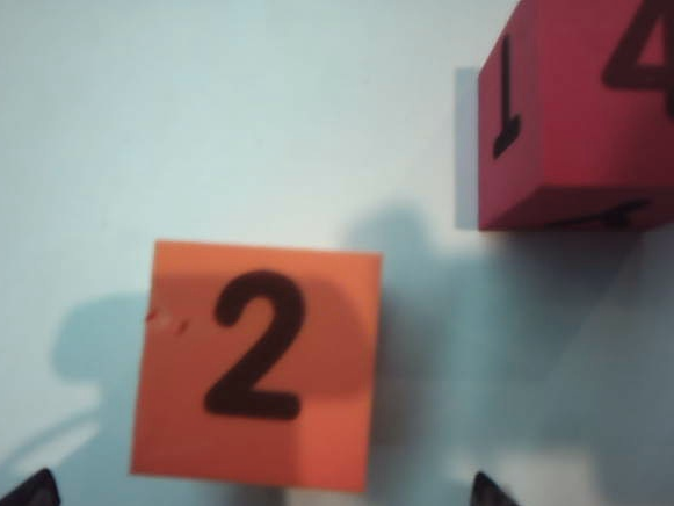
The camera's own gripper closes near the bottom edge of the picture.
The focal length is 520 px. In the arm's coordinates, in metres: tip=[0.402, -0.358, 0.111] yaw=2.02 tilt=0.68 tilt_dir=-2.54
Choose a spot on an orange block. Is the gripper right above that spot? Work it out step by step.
Orange block: at (258, 370)
Going straight down, the gripper lands at: (276, 474)
Error right in the picture ≈ -0.004 m
Error up in the picture ≈ 0.021 m
Picture right, in the arm's axes = (cos(yaw), sin(yaw)) = (cos(2.02), sin(2.02)) = (-0.434, 0.901)
Picture up, in the arm's axes = (-sin(yaw), cos(yaw)) = (-0.901, -0.434)
Move = error right × picture right + error up × picture up = -0.004 × (-0.434, 0.901) + 0.021 × (-0.901, -0.434) = (-0.017, -0.013) m
Target = tip + move = (0.402, -0.358) + (-0.017, -0.013) = (0.385, -0.371) m
Length of the move = √((-0.017)² + (-0.013)²) = 0.021 m
Lined up (within 0.02 m)? 0.021 ≥ 0.02, so no
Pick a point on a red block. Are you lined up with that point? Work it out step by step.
Red block: at (577, 80)
Going straight down, the gripper lands at: (276, 474)
Error right in the picture ≈ 0.065 m
Error up in the picture ≈ 0.085 m
Picture right, in the arm's axes = (cos(yaw), sin(yaw)) = (cos(2.02), sin(2.02)) = (-0.434, 0.901)
Picture up, in the arm's axes = (-sin(yaw), cos(yaw)) = (-0.901, -0.434)
Move = error right × picture right + error up × picture up = 0.065 × (-0.434, 0.901) + 0.085 × (-0.901, -0.434) = (-0.105, 0.022) m
Target = tip + move = (0.402, -0.358) + (-0.105, 0.022) = (0.297, -0.336) m
Length of the move = √((-0.105)² + 0.022²) = 0.107 m
Lined up (within 0.02 m)? 0.107 ≥ 0.02, so no
